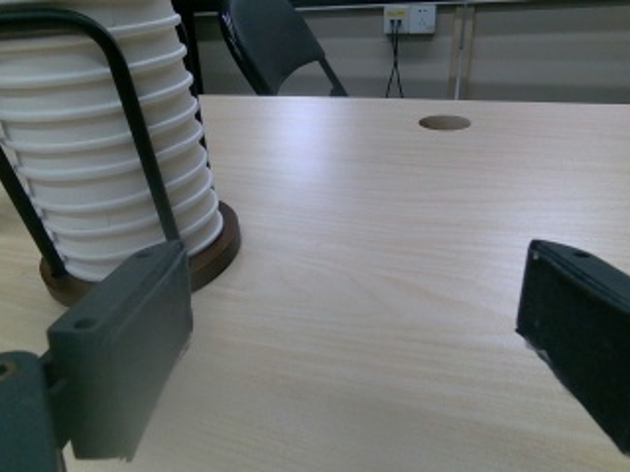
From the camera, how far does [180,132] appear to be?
19.6 cm

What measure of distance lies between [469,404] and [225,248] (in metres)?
0.140

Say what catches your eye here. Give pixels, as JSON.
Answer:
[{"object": "holder", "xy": [138, 260]}]

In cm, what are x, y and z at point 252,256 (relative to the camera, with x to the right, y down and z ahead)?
(-3.4, 1.1, 23.8)

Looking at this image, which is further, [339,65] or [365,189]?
[339,65]

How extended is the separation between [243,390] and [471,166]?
243 millimetres

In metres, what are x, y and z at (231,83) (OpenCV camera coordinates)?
(-0.348, -0.636, 1.781)

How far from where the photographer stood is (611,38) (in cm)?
128.9

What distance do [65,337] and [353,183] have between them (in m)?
0.259

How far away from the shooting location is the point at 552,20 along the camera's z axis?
1316mm

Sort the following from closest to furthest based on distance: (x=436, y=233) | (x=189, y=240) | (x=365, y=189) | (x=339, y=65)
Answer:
(x=189, y=240) < (x=436, y=233) < (x=365, y=189) < (x=339, y=65)

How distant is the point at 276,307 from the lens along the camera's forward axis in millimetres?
200

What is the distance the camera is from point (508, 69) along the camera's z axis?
142.1 cm

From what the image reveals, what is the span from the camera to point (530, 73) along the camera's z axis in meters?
1.408

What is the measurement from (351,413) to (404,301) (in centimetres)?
6.4

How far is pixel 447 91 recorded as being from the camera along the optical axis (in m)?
1.513

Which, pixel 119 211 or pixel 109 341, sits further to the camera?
pixel 119 211

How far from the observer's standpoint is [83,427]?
0.225 feet
